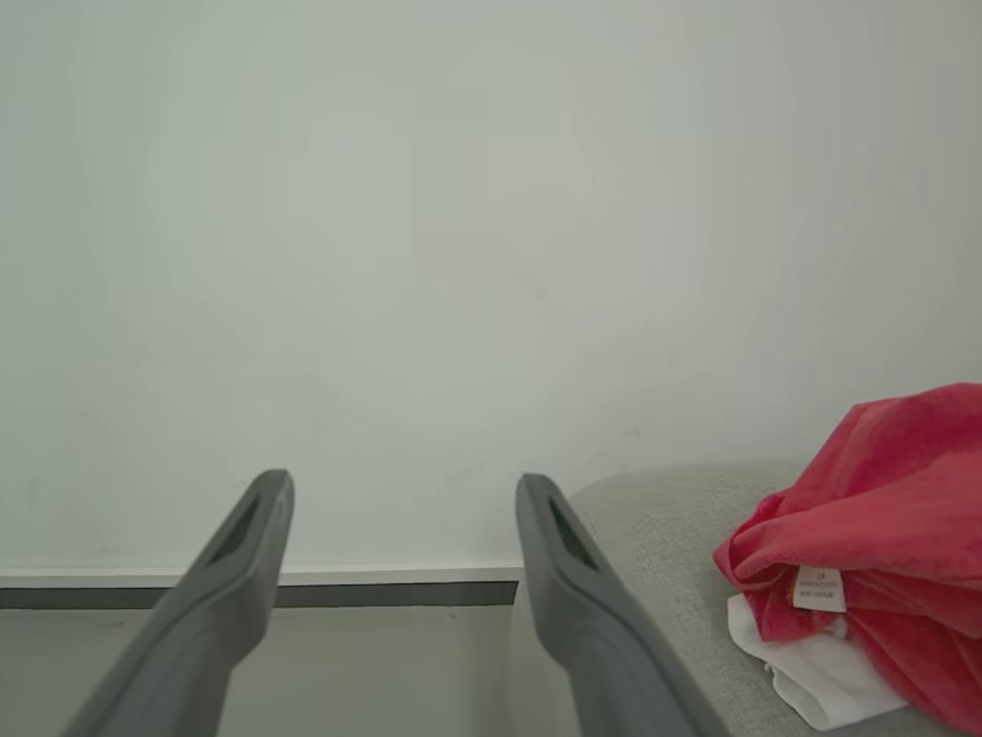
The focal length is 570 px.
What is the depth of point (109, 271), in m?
0.591
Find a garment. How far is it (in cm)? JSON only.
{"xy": [974, 493], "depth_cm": 18.0}
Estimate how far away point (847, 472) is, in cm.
26.0
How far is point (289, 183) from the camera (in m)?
0.549
